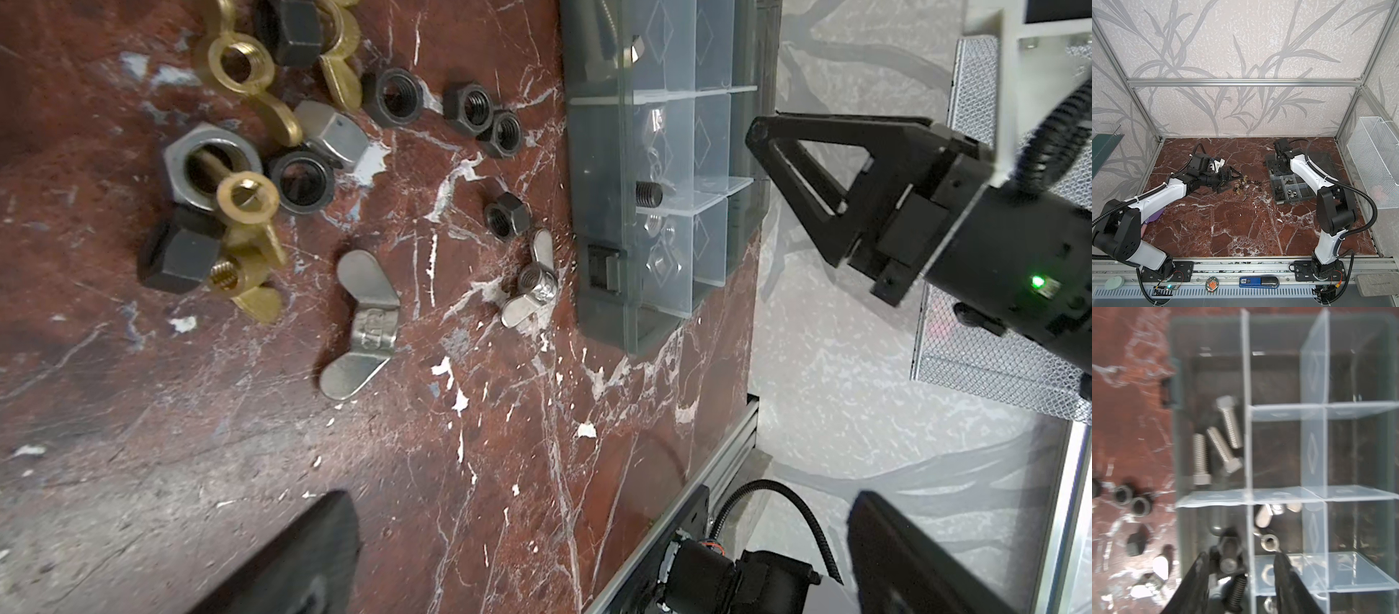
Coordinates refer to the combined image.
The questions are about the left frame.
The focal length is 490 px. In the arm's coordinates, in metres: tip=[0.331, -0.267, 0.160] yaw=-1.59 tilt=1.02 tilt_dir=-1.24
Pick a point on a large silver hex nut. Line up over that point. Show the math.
Large silver hex nut: pixel (211, 166)
Where the gripper would land: (264, 355)
Gap right in the image ≈ -0.013 m
Gap up in the image ≈ 0.063 m
Image right, in the arm's axes = (cos(yaw), sin(yaw)) = (cos(-1.59), sin(-1.59)) = (-0.019, -1.000)
Image up, in the arm's axes = (-sin(yaw), cos(yaw)) = (1.000, -0.019)
Move = gap right × image right + gap up × image up = -0.013 × (-0.019, -1.000) + 0.063 × (1.000, -0.019) = (0.063, 0.012) m
Goal = tip + move = (0.331, -0.267) + (0.063, 0.012) = (0.394, -0.255) m
Distance to move = √(0.063² + 0.012²) = 0.064 m
Lined up before the move (within 0.02 m)? 0.064 ≥ 0.02, so no
